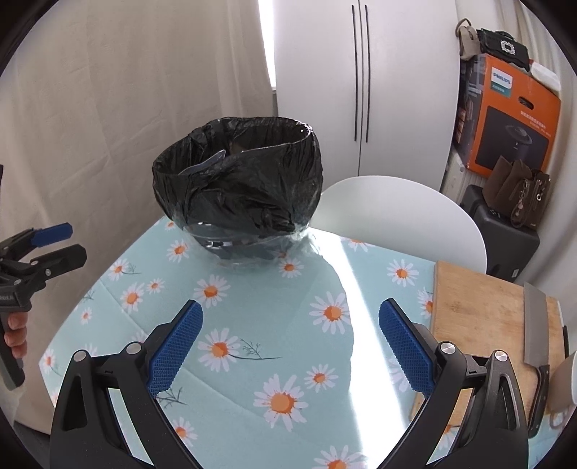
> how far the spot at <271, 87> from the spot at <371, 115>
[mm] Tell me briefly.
The distance of the spot at <271, 87> from the spot at <371, 115> is about 580 millimeters.
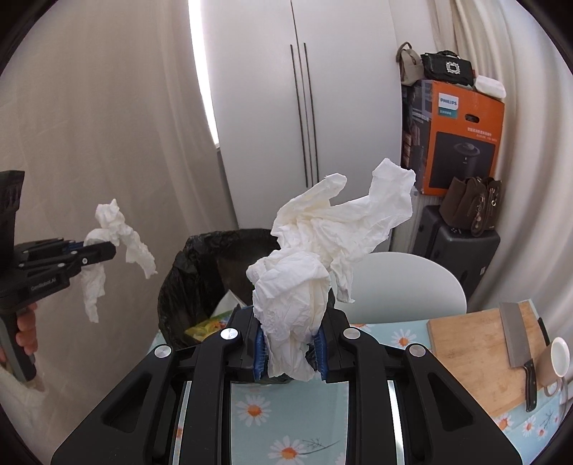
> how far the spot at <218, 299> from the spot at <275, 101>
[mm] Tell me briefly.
The distance of the spot at <218, 299> from the spot at <275, 101> is about 970 millimeters.
